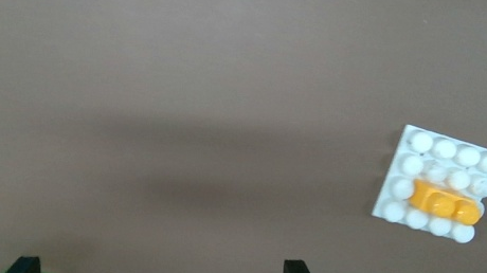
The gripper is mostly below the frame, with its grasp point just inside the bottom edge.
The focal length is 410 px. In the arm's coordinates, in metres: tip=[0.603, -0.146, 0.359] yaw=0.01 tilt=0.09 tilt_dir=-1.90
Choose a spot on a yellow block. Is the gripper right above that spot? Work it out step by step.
Yellow block: at (438, 202)
Where the gripper would land: (190, 113)
Offset right in the picture ≈ 0.297 m
Offset up in the picture ≈ -0.104 m
Picture right, in the arm's axes = (cos(yaw), sin(yaw)) = (cos(0.01), sin(0.01)) = (1.000, 0.010)
Picture up, in the arm's axes = (-sin(yaw), cos(yaw)) = (-0.010, 1.000)
Move = offset right * picture right + offset up * picture up = 0.297 * (1.000, 0.010) + (-0.104) * (-0.010, 1.000) = (0.298, -0.101) m
Target = tip + move = (0.603, -0.146) + (0.298, -0.101) = (0.901, -0.247) m
Distance to move = sqrt(0.298^2 + (-0.101)^2) = 0.315 m
Lined up (within 0.02 m)? 0.315 >= 0.02, so no
